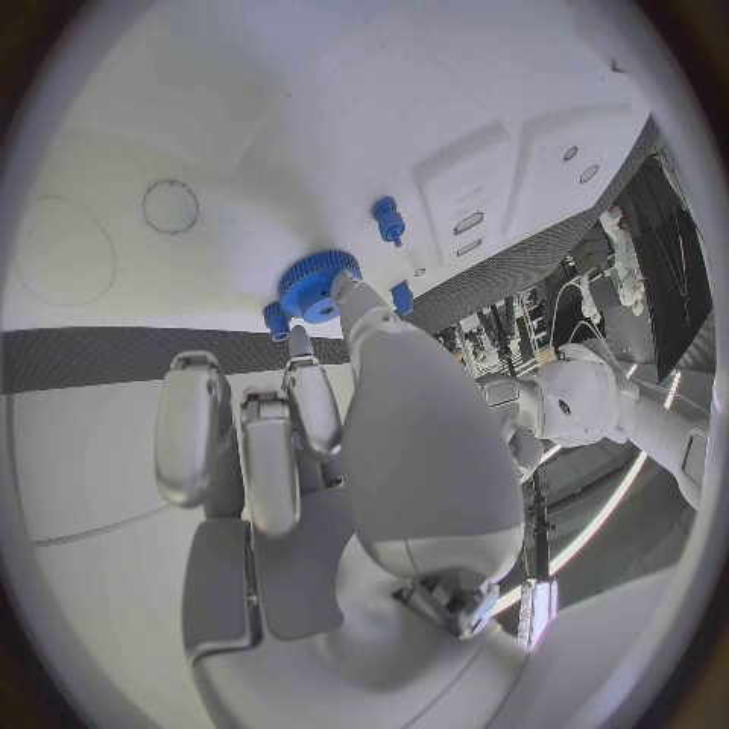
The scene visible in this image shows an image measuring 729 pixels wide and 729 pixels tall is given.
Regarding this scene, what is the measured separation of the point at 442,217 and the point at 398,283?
0.092 meters

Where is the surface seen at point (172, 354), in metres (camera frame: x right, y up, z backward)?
(-0.178, 0.008, -0.150)

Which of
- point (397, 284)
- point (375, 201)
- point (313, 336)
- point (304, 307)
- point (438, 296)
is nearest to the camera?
point (375, 201)

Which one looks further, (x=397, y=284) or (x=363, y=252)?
(x=397, y=284)

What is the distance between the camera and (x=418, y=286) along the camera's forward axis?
9.17 inches

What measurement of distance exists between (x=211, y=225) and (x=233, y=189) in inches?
0.74

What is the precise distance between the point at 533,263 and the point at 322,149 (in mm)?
425

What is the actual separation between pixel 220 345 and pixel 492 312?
84.9cm

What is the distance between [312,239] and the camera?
0.108m

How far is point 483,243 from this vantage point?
164 millimetres

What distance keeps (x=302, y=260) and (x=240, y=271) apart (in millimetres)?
38

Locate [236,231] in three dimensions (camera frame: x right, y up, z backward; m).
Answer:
(-0.058, 0.051, -0.080)

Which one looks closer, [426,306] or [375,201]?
[375,201]

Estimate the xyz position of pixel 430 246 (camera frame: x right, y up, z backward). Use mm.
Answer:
(61, 80, -157)

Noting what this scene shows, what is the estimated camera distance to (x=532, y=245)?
0.694 feet

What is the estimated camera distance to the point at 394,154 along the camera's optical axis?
2.87 inches

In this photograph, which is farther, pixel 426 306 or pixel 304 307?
pixel 426 306

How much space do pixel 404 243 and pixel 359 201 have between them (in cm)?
6.0

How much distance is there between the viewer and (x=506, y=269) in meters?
0.278

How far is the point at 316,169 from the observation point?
0.070m

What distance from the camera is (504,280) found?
0.336 metres

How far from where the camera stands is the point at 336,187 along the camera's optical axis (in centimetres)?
8.2

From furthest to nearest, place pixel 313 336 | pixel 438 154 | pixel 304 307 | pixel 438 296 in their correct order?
pixel 438 296
pixel 313 336
pixel 304 307
pixel 438 154
